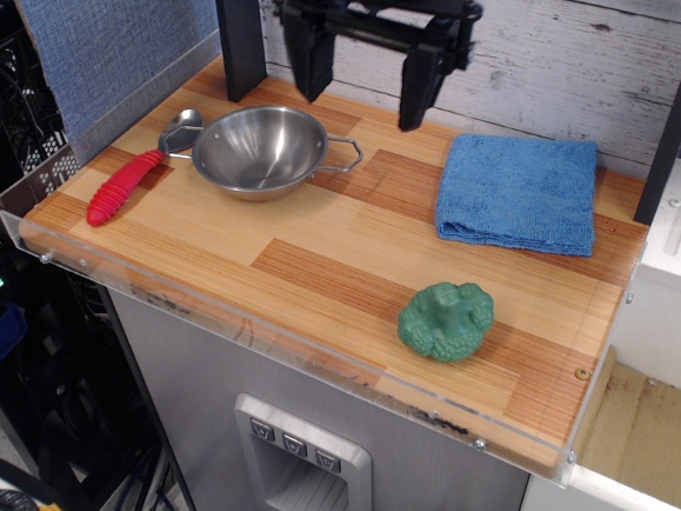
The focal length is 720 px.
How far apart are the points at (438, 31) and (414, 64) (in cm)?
1.7
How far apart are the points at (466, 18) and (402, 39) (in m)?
0.03
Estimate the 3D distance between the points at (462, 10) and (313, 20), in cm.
7.4
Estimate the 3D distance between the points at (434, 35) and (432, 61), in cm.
1.2
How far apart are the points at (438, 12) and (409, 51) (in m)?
0.02
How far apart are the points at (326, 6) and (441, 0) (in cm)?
5.9
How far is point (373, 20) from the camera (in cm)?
33.4
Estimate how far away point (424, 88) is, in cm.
33.0
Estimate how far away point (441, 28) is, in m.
0.32
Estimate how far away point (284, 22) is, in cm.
34.0
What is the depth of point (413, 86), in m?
0.33
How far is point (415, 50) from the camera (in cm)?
31.8
